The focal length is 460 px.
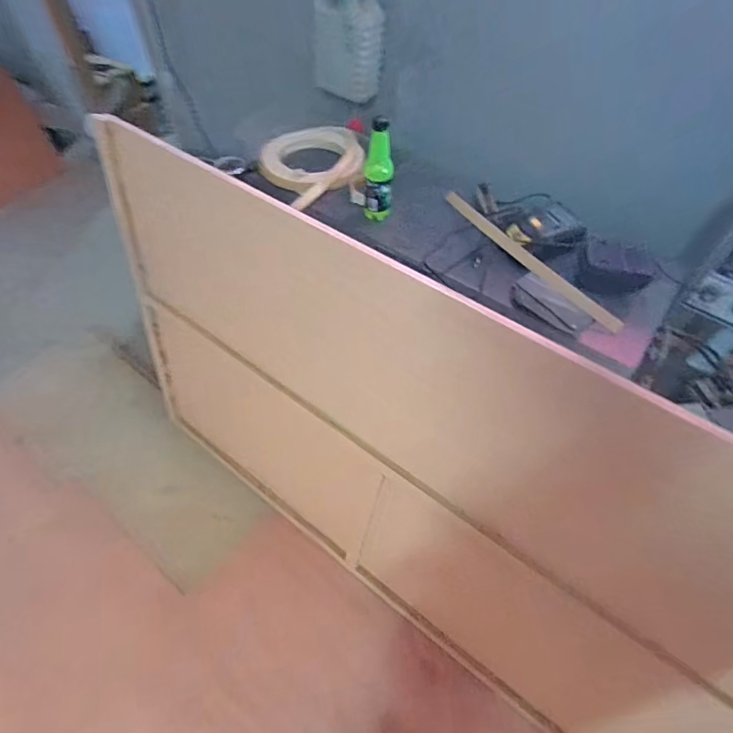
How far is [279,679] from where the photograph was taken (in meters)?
1.268

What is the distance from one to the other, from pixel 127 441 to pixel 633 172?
1752mm

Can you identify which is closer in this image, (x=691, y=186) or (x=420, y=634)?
(x=691, y=186)

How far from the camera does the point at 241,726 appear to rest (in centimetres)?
122.5

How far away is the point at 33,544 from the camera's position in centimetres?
150.9

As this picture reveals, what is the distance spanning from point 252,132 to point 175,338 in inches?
29.66

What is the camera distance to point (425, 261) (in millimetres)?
900

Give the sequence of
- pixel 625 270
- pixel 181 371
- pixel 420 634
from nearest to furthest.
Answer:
1. pixel 625 270
2. pixel 420 634
3. pixel 181 371

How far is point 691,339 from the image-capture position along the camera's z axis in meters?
1.020

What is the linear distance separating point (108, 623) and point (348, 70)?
1805 millimetres

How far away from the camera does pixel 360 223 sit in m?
1.008

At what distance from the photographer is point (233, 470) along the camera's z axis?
156.6cm

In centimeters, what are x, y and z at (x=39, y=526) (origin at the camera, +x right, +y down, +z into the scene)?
(-109.4, 53.6, 152.8)

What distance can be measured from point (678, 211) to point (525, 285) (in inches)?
20.15

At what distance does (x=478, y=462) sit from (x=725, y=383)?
0.514m

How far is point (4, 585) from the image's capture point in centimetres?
146.0

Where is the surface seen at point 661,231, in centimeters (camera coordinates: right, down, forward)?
(70.8, -32.5, 109.4)

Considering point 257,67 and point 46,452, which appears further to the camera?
point 46,452

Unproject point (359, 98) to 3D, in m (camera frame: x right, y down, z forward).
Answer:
(-0.021, -0.789, 1.344)

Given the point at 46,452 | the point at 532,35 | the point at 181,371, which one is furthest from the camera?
the point at 46,452

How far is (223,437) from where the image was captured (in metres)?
1.527

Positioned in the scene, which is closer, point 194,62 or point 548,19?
point 548,19

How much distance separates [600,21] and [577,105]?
16.9 centimetres
